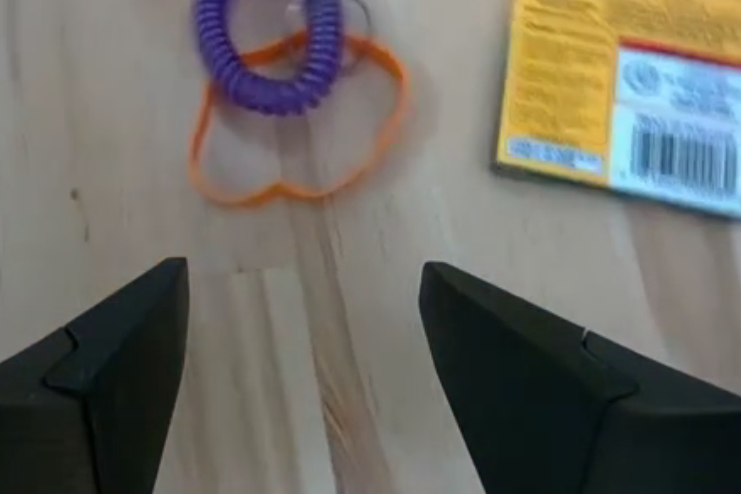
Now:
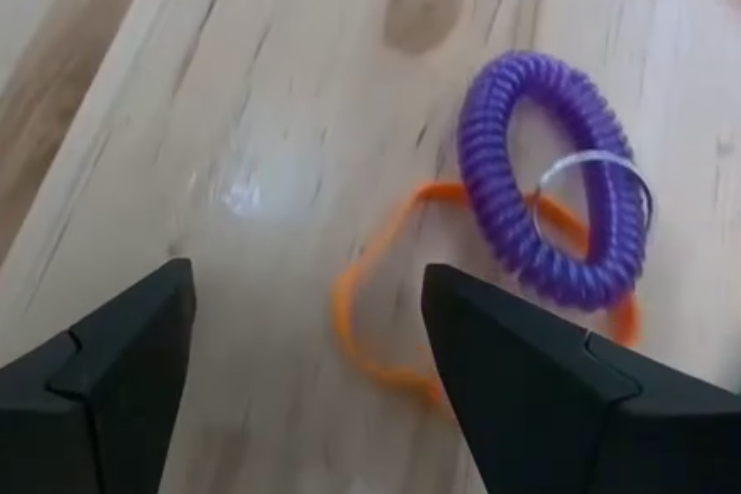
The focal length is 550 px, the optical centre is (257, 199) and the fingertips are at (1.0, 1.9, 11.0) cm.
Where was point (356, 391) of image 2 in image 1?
[235, 218]
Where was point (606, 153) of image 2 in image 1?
out of view
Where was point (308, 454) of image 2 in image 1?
[226, 269]
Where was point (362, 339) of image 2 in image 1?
[223, 188]
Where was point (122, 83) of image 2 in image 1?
out of view
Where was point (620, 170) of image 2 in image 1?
out of view
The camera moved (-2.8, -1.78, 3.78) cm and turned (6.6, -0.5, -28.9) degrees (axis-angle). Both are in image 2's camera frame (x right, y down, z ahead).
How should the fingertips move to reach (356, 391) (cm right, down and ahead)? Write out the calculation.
Same point in image 1: (235, 218)
Lens distortion: small
With the camera's turn undone = (235, 218) rotated by (-6.6, 0.5, 28.9) degrees = (217, 267)
Shift in x = 217 − 356 = -139 px
Pixels from centre = 217 − 257 = -40 px
Depth = (focal length × move right − pixels from centre × move ahead) ÷ shift = (550 × (-2.8) − (-40) × 3.78) ÷ (-139) = (-1540 − (-151.2)) ÷ (-139) = -1388.8 ÷ (-139) = 10.0 cm
Right of the camera = (x − centre x) × depth ÷ focal length = (356 − 257) × 10.0 ÷ 550 = 1.8 cm
Down from the camera = (y − centre y) × depth ÷ focal length = (391 − 199) × 10.0 ÷ 550 = 3.5 cm
Offset = (right, down, depth) − fingertips = (1.8, 3.5, 10.0) − (1.0, 1.9, 11.0) = (0.8, 1.6, -1.0) cm
Between the fingers? maybe
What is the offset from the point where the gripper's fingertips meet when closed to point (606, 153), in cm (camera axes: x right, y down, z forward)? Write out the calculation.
Same point in image 1: out of view, so can't triangulate
Estimated depth ≈ 11.3 cm
Right of the camera = (x − centre x) × depth ÷ focal length = (606 − 257) × 11.3 ÷ 550 = 7.2 cm
Down from the camera = (y − centre y) × depth ÷ focal length = (153 − 199) × 11.3 ÷ 550 = -0.9 cm
Offset = (right, down, depth) − fingertips = (7.2, -0.9, 11.3) − (1.0, 1.9, 11.0) = (6.2, -2.8, 0.3) cm
Between the fingers? no
